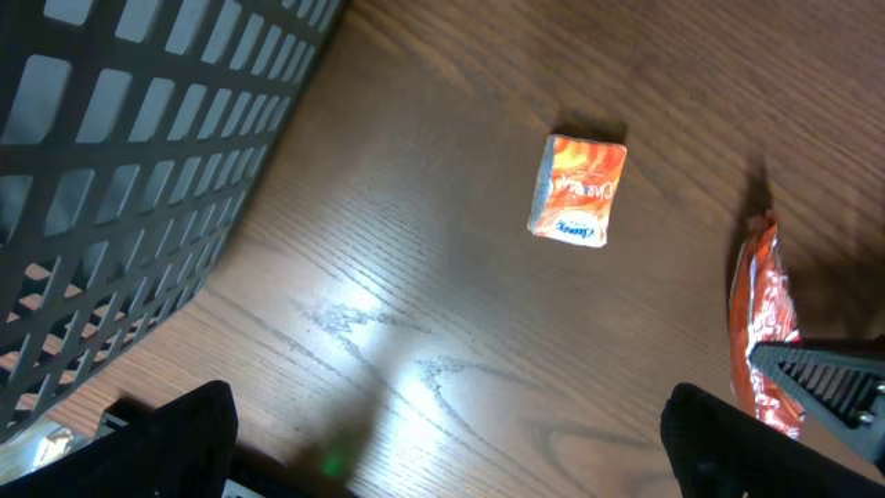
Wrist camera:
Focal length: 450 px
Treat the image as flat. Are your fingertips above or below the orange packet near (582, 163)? below
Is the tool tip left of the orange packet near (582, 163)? yes
